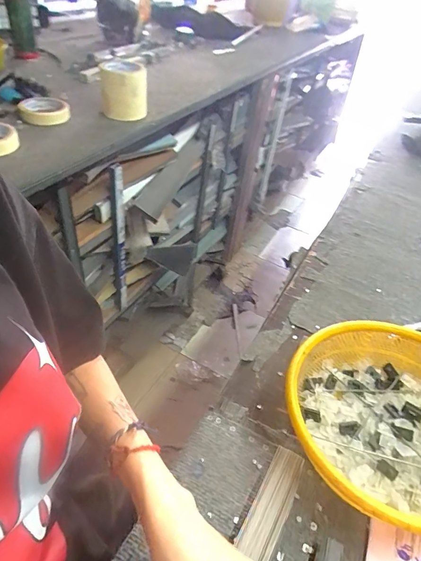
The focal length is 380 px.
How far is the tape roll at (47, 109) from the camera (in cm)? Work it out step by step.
Endpoints: (17, 110), (70, 110)
Actual size ≈ 10.7 cm
Size in pixels = 70 - 17 = 53 px
Distance = focal length · actual size / size in pixels = 380 · 10.7 / 53 = 76.7 cm
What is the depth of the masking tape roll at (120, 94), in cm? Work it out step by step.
Endpoints: (122, 59), (122, 121)
Actual size ≈ 12.7 cm
Size in pixels = 121 - 59 = 62 px
Distance = focal length · actual size / size in pixels = 380 · 12.7 / 62 = 77.8 cm
